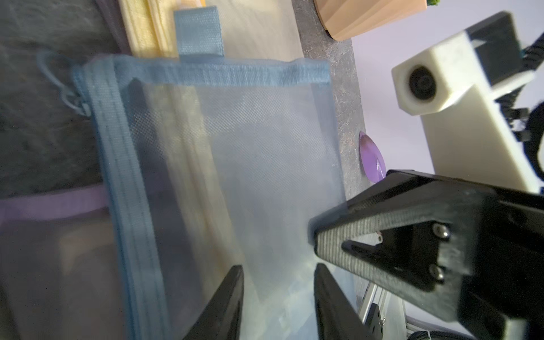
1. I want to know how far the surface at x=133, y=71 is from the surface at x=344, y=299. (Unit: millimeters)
120 millimeters
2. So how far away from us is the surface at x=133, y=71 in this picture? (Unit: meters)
0.080 meters
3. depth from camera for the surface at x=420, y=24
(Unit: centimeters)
34.7 centimeters
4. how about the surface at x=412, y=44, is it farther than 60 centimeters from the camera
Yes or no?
No
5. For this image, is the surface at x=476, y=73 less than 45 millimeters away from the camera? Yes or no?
No
